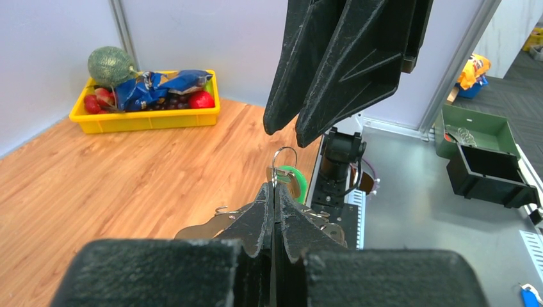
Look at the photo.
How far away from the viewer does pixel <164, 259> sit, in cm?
Its depth is about 3.3 cm.
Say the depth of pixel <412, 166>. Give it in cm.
Roughly 73.6 cm.
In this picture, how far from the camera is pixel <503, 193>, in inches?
Depth: 24.9 in.
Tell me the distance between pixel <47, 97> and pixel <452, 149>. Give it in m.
I get 1.096 m.
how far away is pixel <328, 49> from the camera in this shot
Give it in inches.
About 5.5 in.
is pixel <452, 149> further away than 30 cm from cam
Yes.
